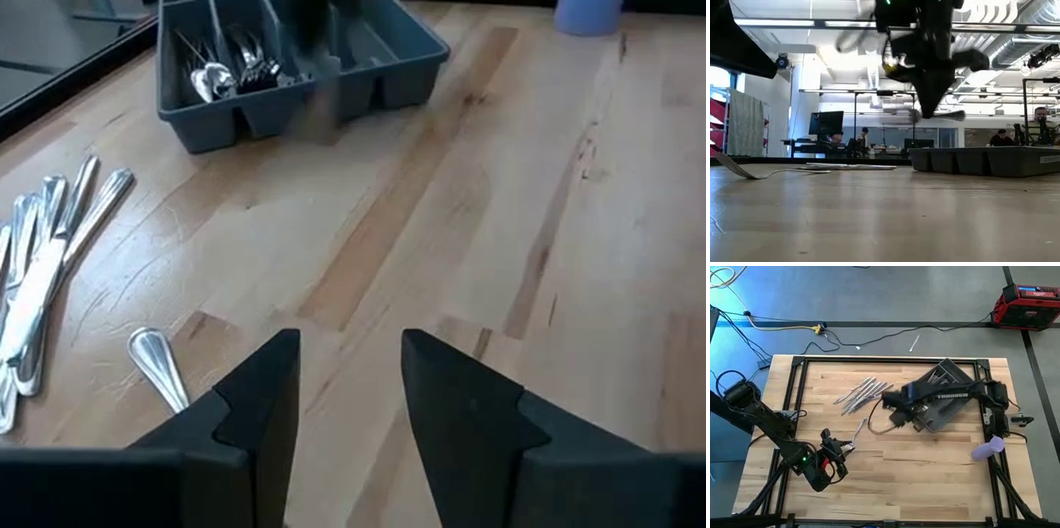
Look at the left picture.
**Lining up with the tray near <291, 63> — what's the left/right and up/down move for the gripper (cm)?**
Left 2.9 centimetres, up 8.3 centimetres

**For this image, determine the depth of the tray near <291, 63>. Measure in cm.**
Approx. 47.5 centimetres

